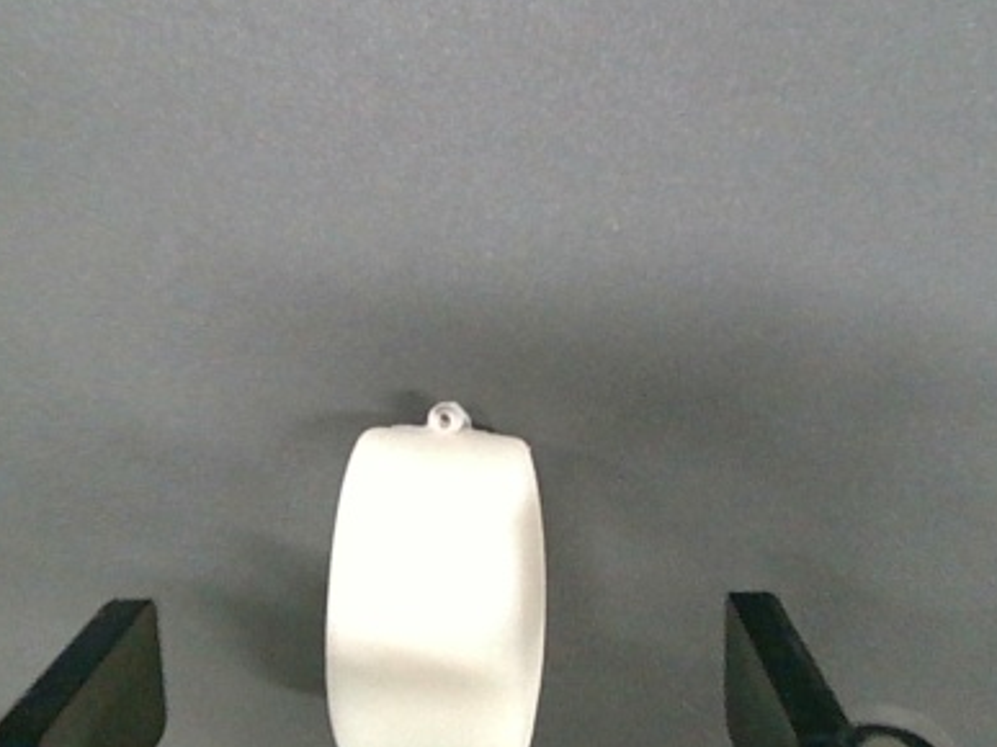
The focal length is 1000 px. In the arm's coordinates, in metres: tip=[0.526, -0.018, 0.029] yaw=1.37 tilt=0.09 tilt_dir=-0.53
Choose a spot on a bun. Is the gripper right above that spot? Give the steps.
Bun: pixel (434, 598)
Spot straight below the gripper: (449, 655)
Gap right in the picture ≈ -0.003 m
Gap up in the picture ≈ 0.010 m
Picture right, in the arm's axes = (cos(yaw), sin(yaw)) = (cos(1.37), sin(1.37)) = (0.199, 0.980)
Picture up, in the arm's axes = (-sin(yaw), cos(yaw)) = (-0.980, 0.199)
Move = gap right × picture right + gap up × picture up = -0.003 × (0.199, 0.980) + 0.010 × (-0.980, 0.199) = (-0.010, -0.001) m
New position = tip + move = (0.526, -0.018) + (-0.010, -0.001) = (0.516, -0.019) m
Distance to move = √((-0.010)² + (-0.001)²) = 0.010 m
Lined up (within 0.02 m)? 0.010 < 0.02, so yes
